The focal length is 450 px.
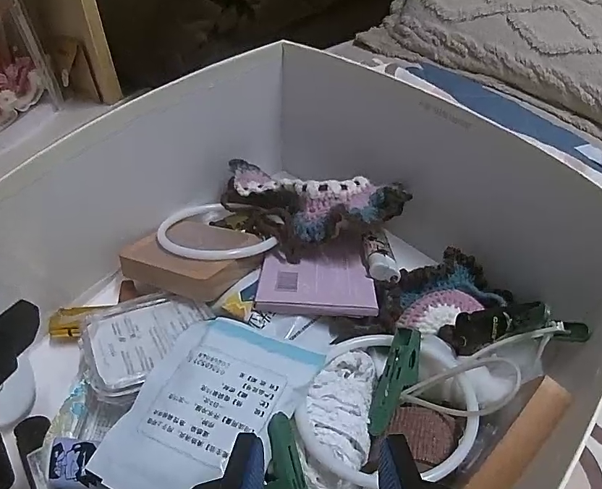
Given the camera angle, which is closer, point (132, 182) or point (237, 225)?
point (132, 182)

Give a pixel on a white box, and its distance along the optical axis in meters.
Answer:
(464, 140), 0.240 meters

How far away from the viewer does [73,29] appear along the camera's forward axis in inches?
16.80

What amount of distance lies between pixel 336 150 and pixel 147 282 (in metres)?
0.155

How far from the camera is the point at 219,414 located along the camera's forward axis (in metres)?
0.166

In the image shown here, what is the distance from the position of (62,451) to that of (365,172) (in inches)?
9.72

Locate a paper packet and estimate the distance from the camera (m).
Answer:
(218, 393), 0.174 m

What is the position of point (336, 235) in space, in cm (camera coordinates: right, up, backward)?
(2.0, 0.5, -25.9)

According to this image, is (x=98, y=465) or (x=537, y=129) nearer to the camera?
(x=98, y=465)

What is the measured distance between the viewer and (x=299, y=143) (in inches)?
13.13

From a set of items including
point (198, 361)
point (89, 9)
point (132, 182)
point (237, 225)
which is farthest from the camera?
point (89, 9)

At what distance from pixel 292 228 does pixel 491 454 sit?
16.8 centimetres

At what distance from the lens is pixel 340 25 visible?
1.919 ft

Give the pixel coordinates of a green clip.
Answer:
(396, 372)

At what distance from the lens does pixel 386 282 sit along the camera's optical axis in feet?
0.826

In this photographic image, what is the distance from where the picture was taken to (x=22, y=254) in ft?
0.717

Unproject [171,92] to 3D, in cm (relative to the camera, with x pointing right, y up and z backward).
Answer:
(-7.6, 9.3, -25.1)

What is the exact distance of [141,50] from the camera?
1.451 feet

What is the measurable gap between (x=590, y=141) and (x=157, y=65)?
504mm

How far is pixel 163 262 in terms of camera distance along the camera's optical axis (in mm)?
254
